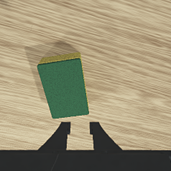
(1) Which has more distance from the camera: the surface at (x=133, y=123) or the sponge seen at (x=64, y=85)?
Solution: the surface at (x=133, y=123)
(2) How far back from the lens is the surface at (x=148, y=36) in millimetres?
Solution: 309 mm
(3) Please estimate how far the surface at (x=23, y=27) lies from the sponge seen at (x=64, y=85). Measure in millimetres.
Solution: 119 mm
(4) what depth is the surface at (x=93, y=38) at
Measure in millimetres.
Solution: 307 mm
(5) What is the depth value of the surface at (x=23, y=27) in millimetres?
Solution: 295 mm
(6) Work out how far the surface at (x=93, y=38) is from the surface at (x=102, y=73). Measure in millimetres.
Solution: 69 mm
